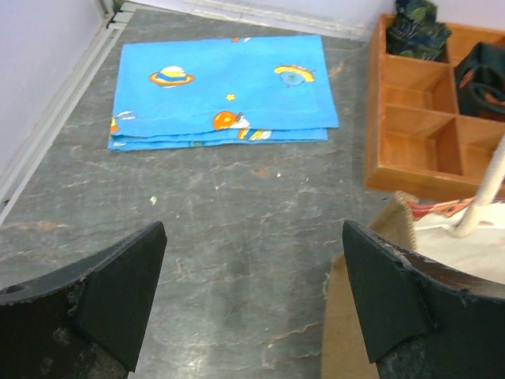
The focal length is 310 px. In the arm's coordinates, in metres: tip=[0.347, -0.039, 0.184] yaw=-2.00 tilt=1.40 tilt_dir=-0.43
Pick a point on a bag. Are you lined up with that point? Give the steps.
Bag: at (479, 74)
Where the gripper would land if it went straight down: (249, 297)
Gap right in the image ≈ 0.273 m
Gap up in the image ≈ 0.242 m
Image right, in the arm's axes = (cos(yaw), sin(yaw)) = (cos(-2.00), sin(-2.00)) = (-0.416, -0.909)
Image up, in the arm's axes = (-sin(yaw), cos(yaw)) = (0.909, -0.416)
Move = gap right * image right + gap up * image up = 0.273 * (-0.416, -0.909) + 0.242 * (0.909, -0.416) = (0.106, -0.349) m
Goal = tip + move = (0.347, -0.039) + (0.106, -0.349) = (0.453, -0.388) m
Distance to move = sqrt(0.106^2 + (-0.349)^2) = 0.365 m
Lined up (within 0.02 m)? 0.365 >= 0.02, so no
